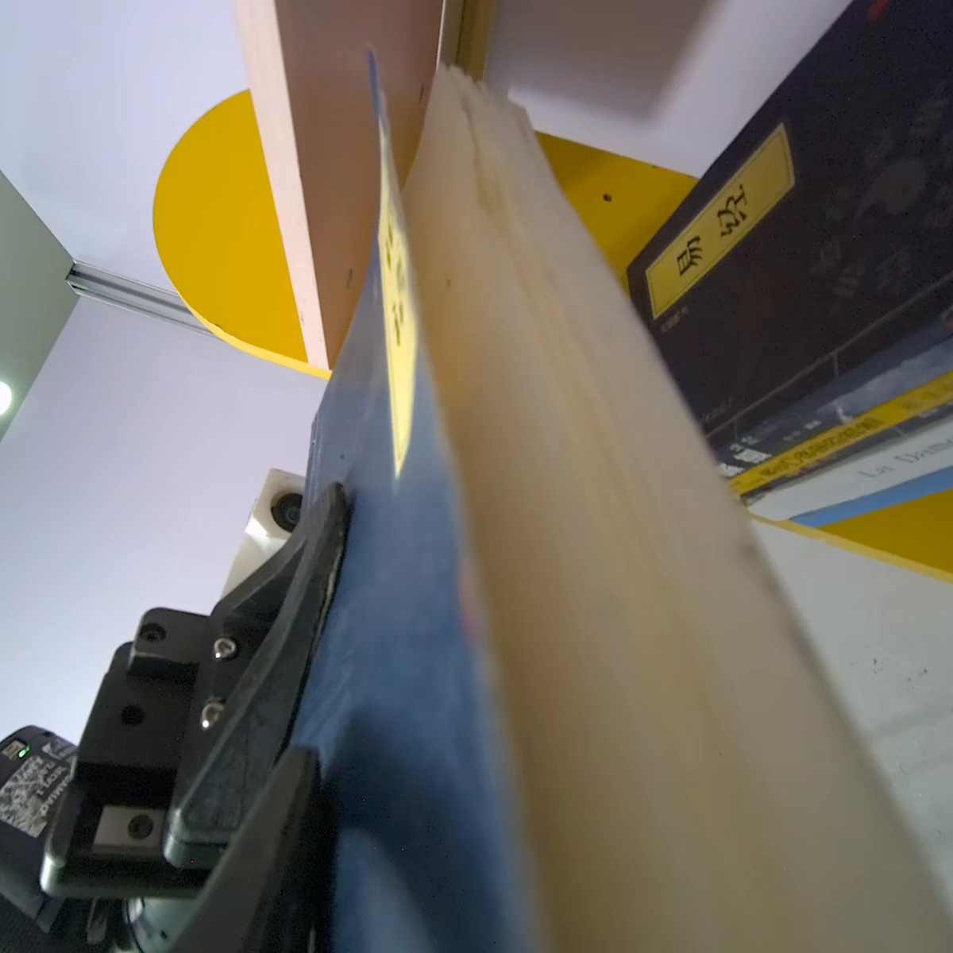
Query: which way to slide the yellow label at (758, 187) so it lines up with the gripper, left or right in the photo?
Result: Left.
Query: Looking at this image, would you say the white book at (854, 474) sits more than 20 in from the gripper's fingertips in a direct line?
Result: No.
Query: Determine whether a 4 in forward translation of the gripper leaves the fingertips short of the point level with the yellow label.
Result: Yes.
